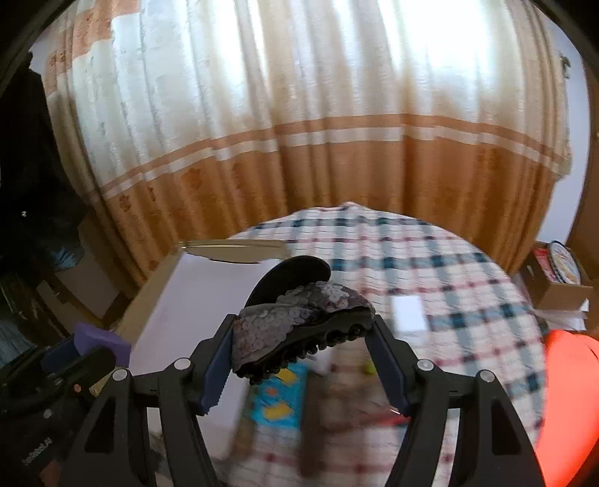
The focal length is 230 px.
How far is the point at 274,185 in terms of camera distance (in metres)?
0.621

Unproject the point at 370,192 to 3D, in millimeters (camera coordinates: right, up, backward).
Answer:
(181, 173, -571)

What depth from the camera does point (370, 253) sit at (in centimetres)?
34.5

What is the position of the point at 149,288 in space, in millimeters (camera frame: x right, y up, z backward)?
(-226, -45, -284)

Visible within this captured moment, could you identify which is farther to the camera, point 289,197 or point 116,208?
point 116,208

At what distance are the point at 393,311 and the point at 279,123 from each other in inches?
20.37

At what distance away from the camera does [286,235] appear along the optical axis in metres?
0.408

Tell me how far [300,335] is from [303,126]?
54.6 centimetres

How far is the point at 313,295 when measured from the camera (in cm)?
10.5

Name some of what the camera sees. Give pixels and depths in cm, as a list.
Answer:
- sequined shoe [299, 318]: 10.0 cm
- box [202, 284]: 32.9 cm
- checked tablecloth [430, 262]: 31.1 cm

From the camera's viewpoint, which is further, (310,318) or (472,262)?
(472,262)

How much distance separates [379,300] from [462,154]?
54.2 centimetres

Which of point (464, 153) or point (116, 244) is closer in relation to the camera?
point (464, 153)

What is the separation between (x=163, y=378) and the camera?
0.061 meters

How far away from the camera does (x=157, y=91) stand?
0.449m

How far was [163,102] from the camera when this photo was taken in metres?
0.479

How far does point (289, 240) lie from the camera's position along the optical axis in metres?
0.399

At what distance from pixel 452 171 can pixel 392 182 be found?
230 millimetres
